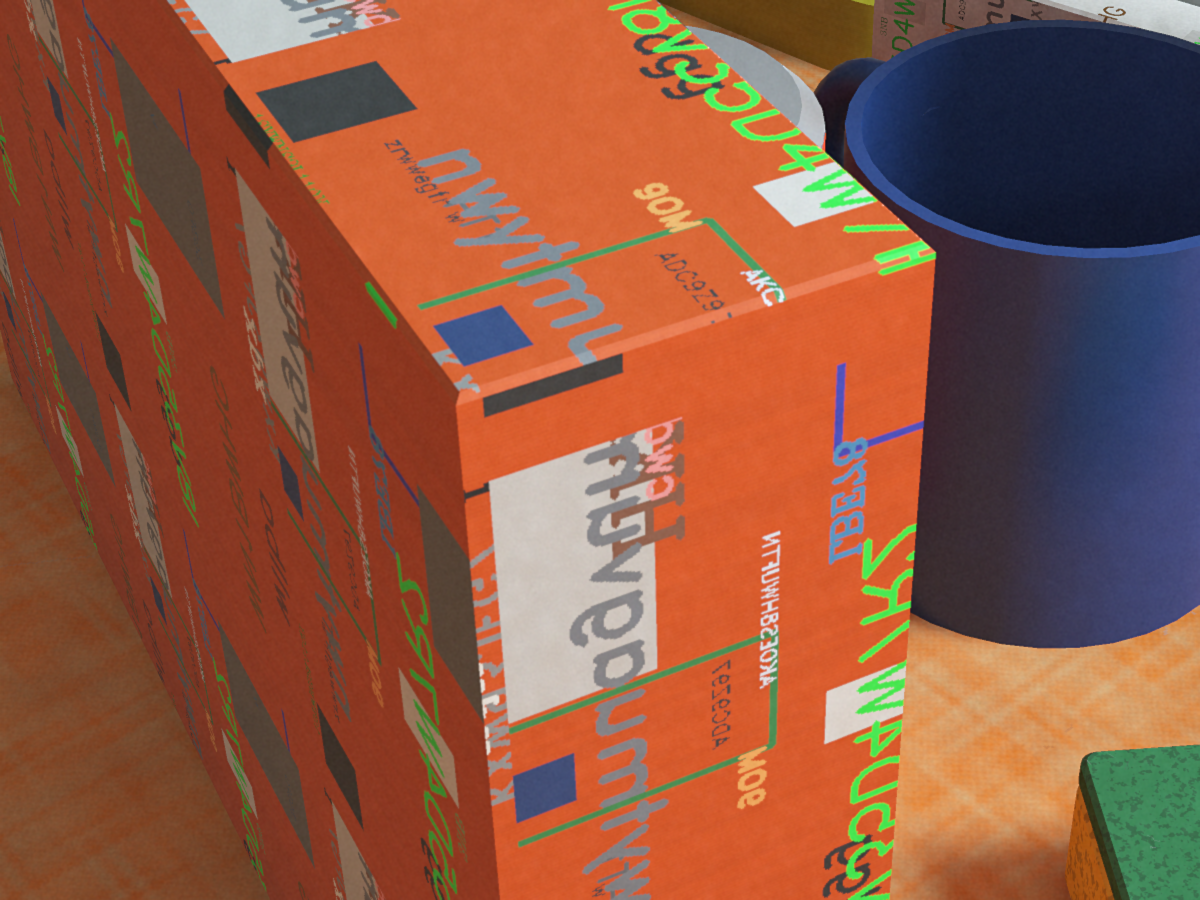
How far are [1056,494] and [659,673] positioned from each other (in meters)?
0.208

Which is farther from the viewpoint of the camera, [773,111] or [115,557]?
[115,557]

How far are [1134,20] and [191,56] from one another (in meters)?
0.295

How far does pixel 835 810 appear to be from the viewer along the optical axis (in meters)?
0.275

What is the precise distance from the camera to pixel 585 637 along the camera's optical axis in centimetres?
23.9

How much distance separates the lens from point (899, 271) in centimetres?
22.9

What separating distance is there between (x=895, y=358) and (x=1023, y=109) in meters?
0.259

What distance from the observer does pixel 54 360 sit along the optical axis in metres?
0.464

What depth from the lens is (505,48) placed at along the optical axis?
10.36 inches

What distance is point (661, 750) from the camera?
0.254 m

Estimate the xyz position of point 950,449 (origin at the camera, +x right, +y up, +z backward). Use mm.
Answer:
(67, 0, -441)

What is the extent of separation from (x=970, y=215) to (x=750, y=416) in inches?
10.87

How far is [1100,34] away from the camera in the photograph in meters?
0.468

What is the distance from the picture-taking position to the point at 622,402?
0.729 ft

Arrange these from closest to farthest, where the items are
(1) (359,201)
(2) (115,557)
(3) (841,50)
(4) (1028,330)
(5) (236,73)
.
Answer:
(1) (359,201), (5) (236,73), (4) (1028,330), (2) (115,557), (3) (841,50)

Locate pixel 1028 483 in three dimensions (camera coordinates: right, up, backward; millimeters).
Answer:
(81, -6, -438)

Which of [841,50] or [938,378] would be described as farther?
[841,50]

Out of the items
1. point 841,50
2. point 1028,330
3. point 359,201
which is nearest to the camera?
point 359,201

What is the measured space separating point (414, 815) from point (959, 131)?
9.70 inches

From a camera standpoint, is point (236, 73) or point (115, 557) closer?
point (236, 73)

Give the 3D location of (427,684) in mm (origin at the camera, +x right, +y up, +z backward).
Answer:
(-19, -26, -257)

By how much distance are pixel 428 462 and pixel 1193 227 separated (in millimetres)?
293

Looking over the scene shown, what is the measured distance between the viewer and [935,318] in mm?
426
